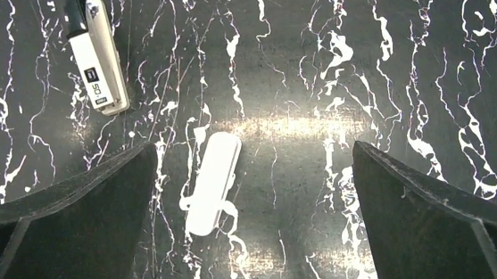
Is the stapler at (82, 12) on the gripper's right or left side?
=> Left
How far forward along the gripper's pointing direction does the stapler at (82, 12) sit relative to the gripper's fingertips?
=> Approximately 9.7 inches
